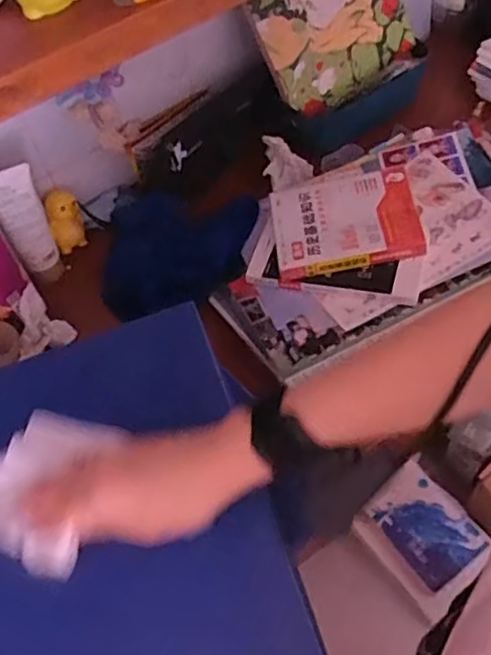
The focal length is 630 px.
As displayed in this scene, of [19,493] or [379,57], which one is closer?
[19,493]

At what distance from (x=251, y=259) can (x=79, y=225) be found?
0.714 ft

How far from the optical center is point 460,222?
0.637 m

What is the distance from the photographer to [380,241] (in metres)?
0.607

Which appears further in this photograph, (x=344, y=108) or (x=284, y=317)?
(x=344, y=108)

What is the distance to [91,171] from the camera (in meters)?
0.696

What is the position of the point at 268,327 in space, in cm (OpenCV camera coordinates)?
(2.3, -0.1, 61.1)

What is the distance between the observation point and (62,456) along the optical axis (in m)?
0.472

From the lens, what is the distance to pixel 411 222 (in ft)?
2.014

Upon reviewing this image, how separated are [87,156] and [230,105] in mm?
176

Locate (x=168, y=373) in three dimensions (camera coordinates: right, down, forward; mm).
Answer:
(-64, 38, 535)

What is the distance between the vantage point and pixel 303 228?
0.637m

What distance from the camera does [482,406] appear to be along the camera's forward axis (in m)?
0.371

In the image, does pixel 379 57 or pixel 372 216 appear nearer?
pixel 372 216

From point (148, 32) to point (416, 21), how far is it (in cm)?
71.7

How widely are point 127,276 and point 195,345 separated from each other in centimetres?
18.2

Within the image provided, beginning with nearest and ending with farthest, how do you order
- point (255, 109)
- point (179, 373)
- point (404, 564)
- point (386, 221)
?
1. point (179, 373)
2. point (386, 221)
3. point (255, 109)
4. point (404, 564)

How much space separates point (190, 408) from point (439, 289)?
261mm

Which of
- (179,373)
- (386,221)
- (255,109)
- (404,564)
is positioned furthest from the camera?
(404,564)

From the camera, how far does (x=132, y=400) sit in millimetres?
535

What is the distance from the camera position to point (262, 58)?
0.708 meters

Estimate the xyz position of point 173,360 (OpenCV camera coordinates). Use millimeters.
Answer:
(-60, 27, 535)

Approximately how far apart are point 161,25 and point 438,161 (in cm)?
42.4
